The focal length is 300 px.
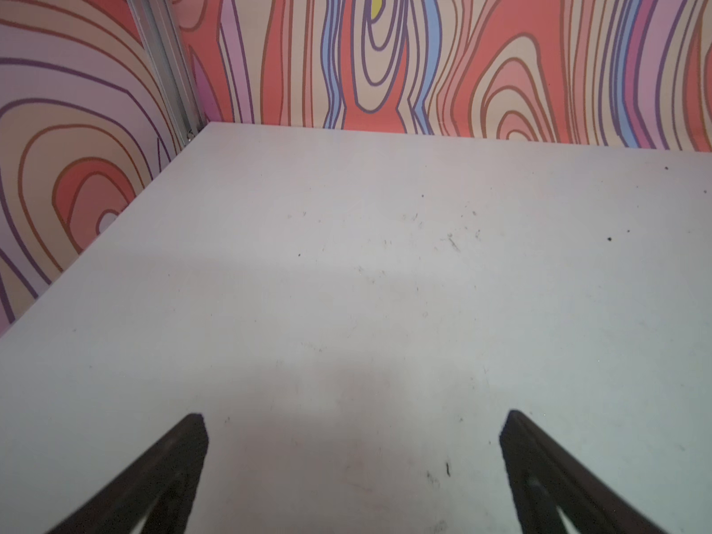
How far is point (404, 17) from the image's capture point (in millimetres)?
362

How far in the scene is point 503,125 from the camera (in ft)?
1.417

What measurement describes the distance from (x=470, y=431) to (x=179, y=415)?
0.520 feet

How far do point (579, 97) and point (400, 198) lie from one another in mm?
309

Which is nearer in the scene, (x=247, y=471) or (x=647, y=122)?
(x=247, y=471)

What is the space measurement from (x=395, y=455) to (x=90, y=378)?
7.13 inches

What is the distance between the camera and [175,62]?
15.20 inches

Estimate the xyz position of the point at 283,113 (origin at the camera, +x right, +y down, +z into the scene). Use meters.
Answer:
(-0.109, -0.216, 0.443)

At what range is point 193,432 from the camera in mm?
88

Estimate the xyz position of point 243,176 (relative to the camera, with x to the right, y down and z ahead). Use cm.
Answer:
(-12.4, -9.4, 32.6)

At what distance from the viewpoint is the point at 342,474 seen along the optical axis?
0.486 feet

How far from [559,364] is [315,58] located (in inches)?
16.49

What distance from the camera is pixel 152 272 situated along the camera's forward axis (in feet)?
0.754

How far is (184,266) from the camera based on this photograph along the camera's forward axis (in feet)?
0.773

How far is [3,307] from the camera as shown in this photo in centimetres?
24.4

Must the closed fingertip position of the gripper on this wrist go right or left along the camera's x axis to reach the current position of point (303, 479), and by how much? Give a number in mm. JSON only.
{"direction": "left", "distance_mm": 23}

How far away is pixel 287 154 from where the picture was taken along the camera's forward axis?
1.182ft

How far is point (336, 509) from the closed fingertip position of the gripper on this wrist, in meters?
0.071

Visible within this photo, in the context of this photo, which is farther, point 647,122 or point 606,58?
point 647,122

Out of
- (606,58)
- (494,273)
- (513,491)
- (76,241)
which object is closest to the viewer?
(513,491)

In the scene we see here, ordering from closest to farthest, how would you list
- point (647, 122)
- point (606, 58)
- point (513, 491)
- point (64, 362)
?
1. point (513, 491)
2. point (64, 362)
3. point (606, 58)
4. point (647, 122)

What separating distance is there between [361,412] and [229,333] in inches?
3.87

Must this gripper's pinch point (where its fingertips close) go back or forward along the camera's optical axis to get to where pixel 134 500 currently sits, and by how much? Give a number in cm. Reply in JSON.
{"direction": "back", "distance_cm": 3.0}

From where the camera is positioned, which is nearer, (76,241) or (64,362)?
(64,362)

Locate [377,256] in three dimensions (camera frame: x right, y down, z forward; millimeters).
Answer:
(18, -8, 249)

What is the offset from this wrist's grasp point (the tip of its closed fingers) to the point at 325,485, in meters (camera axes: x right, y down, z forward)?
(-0.012, 0.049, 0.050)

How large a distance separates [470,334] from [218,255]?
0.202 meters
